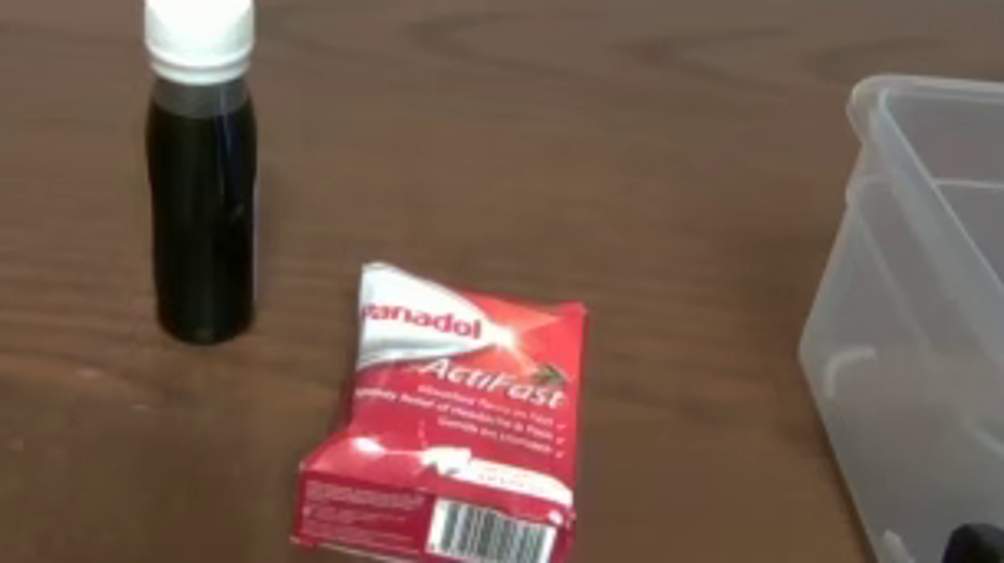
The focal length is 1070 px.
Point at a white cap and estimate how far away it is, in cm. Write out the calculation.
Pixel: (199, 4)
Opposite edges: (146, 27), (251, 27)
Span in the image = 251 - 146 = 105 px
Physical span ≈ 2.8 cm
Depth = focal length * physical span / span in the image = 1070 * 2.8 / 105 = 28.5 cm
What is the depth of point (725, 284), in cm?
39.0
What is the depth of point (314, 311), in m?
0.35
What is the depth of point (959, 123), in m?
0.32
